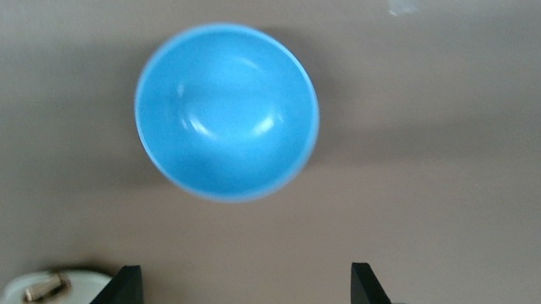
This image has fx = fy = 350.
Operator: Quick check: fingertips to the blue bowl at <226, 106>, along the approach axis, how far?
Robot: 14.5 centimetres
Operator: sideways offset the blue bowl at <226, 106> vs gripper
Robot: 2.8 centimetres to the left
